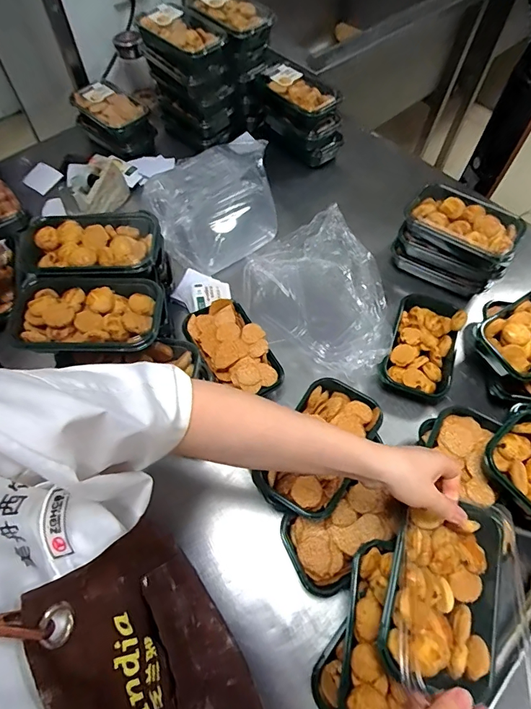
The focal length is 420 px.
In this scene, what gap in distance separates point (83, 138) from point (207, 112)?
300 mm

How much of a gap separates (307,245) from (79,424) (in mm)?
670

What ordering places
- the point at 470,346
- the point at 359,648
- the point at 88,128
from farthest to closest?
the point at 88,128 → the point at 470,346 → the point at 359,648

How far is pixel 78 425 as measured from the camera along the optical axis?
0.264m

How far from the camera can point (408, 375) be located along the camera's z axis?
697 millimetres

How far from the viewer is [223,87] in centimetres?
89.3

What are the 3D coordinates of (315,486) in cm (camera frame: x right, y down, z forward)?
(6.5, 17.1, 54.7)

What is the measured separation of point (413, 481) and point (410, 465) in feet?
0.050

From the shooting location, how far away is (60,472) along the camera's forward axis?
10.14 inches

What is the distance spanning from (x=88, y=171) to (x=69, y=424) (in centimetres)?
76.3

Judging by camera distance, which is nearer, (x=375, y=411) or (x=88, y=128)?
(x=375, y=411)

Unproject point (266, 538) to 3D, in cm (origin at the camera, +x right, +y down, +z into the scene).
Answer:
(0.2, 26.0, 59.8)

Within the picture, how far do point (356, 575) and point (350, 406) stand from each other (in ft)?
0.697

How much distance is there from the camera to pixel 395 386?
704mm

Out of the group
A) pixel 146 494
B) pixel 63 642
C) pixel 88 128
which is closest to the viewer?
pixel 63 642

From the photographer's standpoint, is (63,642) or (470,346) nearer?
(63,642)

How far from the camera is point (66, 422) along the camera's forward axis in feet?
0.843

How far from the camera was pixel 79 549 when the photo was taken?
0.275 meters

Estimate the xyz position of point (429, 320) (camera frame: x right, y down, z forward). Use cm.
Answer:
(29.0, -6.1, 74.5)

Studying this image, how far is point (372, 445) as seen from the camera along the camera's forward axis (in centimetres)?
41.4

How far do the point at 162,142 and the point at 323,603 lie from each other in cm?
102.2

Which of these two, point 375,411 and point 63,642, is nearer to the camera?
point 63,642

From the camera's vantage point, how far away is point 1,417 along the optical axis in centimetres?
23.9
